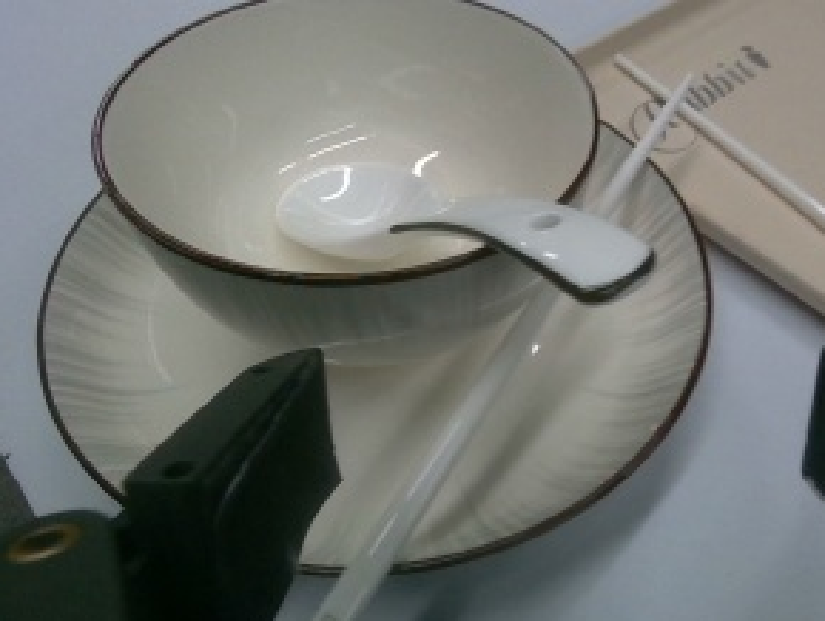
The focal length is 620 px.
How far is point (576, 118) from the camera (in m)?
0.156
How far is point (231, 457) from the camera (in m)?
0.069
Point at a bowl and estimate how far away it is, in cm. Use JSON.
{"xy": [302, 92], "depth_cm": 18.0}
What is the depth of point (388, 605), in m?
0.153
